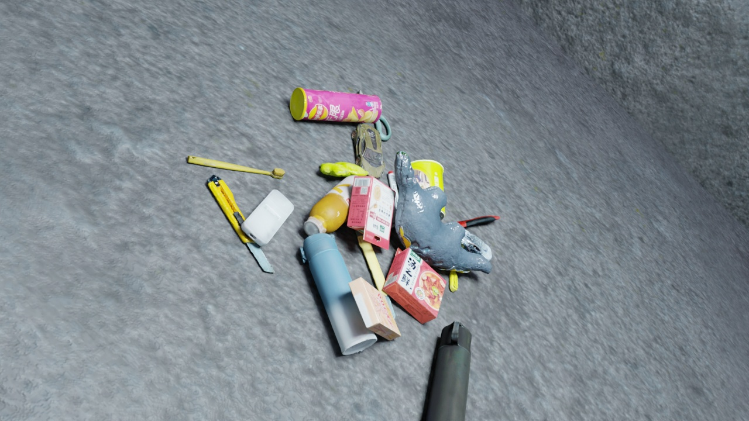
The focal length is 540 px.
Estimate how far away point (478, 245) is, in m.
1.260
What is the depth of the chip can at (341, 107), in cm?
124.6
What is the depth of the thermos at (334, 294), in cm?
94.6
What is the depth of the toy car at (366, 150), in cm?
126.0
